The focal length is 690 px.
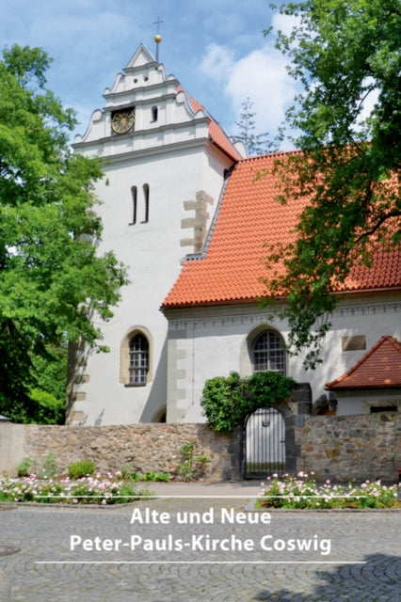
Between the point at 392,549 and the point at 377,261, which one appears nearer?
the point at 392,549

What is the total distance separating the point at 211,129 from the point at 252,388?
12.0m

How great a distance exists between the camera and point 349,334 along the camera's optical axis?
68.1 feet

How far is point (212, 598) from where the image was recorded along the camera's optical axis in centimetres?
587

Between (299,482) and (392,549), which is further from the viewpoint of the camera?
(299,482)

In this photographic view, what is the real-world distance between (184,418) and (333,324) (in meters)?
5.58

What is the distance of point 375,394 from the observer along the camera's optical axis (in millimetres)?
18172

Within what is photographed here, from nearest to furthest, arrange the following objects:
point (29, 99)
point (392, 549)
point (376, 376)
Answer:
point (392, 549) → point (376, 376) → point (29, 99)

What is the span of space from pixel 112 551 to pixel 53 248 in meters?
13.5

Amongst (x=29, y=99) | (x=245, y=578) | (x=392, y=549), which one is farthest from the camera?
(x=29, y=99)

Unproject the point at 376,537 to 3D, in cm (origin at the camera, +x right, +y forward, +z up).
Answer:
(225, 884, -303)

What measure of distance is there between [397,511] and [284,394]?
734 centimetres

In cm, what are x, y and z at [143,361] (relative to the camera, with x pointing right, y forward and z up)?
(-200, 2433, -214)

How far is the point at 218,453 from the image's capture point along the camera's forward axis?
18859 millimetres

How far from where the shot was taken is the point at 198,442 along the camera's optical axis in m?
19.1

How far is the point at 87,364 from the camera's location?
82.9 ft

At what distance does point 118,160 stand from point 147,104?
92.2 inches

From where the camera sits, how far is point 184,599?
5.82m

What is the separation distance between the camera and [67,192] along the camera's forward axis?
23.1 meters

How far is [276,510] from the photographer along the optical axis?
11.5m

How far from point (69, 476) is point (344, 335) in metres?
9.02

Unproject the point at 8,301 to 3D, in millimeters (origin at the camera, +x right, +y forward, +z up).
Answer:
(-5345, 19281, -13)

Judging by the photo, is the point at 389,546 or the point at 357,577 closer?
the point at 357,577
